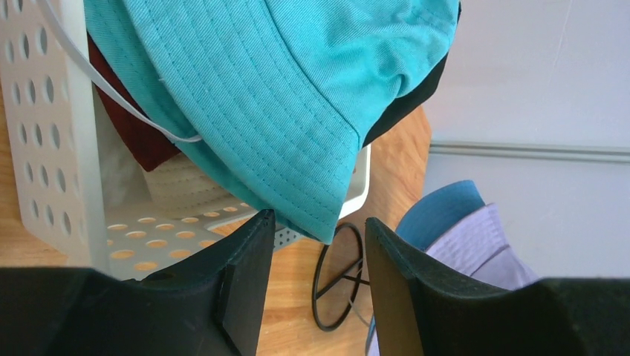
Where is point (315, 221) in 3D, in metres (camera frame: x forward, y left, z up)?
(0.140, 0.002, -0.018)

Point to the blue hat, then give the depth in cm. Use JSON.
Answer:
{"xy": [446, 208], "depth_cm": 36.0}

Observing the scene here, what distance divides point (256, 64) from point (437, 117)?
0.721 metres

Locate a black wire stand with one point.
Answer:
[338, 274]

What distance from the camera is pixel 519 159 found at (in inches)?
32.08

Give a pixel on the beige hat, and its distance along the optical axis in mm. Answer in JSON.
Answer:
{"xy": [182, 189], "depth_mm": 169}

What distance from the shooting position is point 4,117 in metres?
0.131

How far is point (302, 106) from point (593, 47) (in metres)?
0.546

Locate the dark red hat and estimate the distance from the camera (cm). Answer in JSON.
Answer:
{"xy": [130, 126], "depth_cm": 13.1}

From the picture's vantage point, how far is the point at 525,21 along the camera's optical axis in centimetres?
44.2

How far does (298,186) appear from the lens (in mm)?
138

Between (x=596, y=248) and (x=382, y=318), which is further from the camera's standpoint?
(x=596, y=248)

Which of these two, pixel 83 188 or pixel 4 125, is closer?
pixel 83 188

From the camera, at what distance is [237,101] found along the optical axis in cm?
12.4

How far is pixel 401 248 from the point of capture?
102mm

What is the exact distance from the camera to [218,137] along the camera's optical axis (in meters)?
0.122

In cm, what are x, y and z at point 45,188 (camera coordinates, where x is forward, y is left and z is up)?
(10.6, 9.2, -0.2)

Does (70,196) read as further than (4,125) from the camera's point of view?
No

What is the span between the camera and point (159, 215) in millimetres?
171

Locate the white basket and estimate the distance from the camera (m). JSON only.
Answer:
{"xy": [44, 148], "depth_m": 0.101}

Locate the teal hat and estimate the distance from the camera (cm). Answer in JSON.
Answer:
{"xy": [282, 89], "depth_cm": 13.1}

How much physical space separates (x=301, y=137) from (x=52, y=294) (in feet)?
0.361

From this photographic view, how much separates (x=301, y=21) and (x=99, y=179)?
9.5 cm
